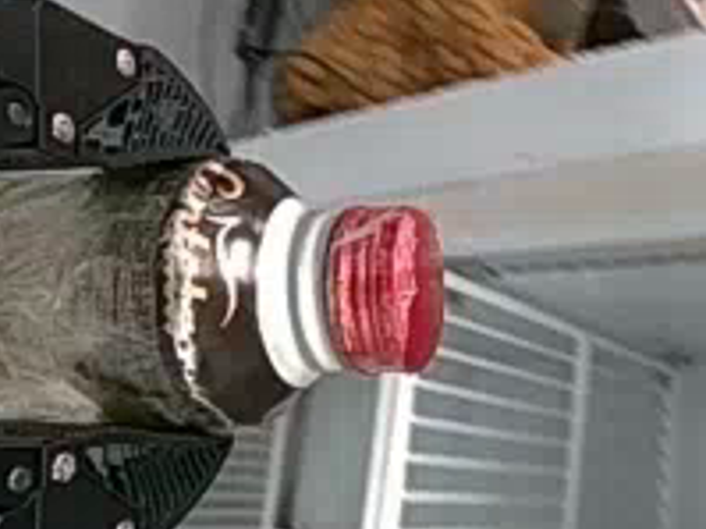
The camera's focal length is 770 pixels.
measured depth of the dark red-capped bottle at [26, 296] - 14.9 centimetres
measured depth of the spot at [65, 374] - 14.8 centimetres
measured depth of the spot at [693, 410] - 56.4 centimetres
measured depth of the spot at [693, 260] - 29.7 centimetres
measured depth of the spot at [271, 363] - 14.2 centimetres
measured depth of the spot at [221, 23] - 127.1 centimetres
